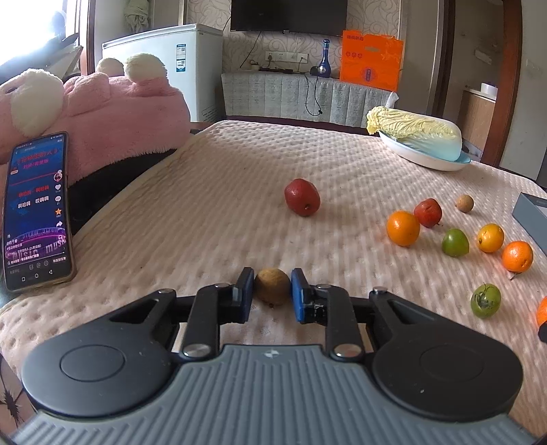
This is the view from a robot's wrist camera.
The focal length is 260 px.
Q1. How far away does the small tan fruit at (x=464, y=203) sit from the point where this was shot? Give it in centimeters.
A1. Approximately 26.4 cm.

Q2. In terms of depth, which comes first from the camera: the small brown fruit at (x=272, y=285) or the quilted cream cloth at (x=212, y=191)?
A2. The small brown fruit.

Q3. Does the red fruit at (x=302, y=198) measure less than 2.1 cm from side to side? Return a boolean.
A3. False

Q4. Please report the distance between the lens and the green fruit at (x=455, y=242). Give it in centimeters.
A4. Approximately 19.1 cm.

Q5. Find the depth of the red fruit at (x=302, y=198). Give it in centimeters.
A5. Approximately 23.2 cm.

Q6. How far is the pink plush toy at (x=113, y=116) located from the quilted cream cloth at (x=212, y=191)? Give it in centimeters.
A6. Approximately 15.0 cm.

